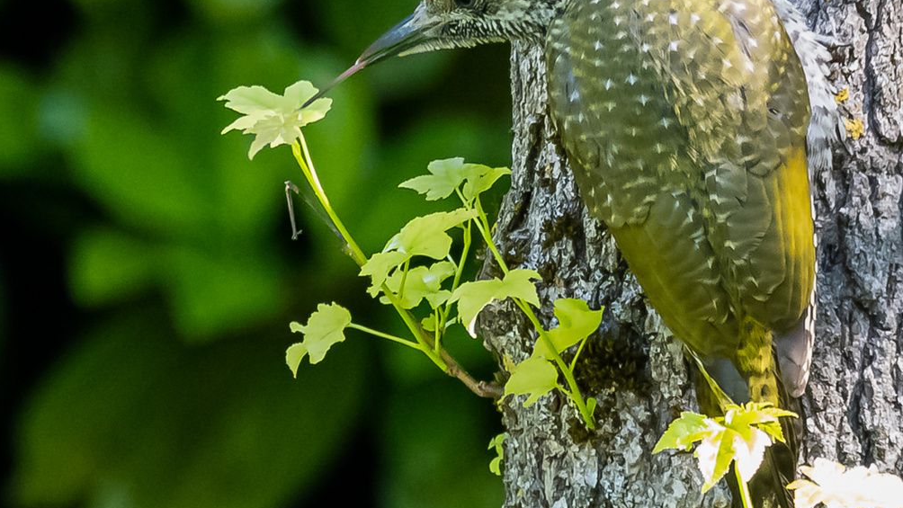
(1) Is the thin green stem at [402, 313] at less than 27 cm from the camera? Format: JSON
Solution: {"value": false}
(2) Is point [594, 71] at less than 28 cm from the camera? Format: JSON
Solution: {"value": false}
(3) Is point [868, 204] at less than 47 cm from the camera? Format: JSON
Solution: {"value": false}
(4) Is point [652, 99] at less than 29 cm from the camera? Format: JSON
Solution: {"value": false}
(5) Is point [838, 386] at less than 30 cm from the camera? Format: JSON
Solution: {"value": false}
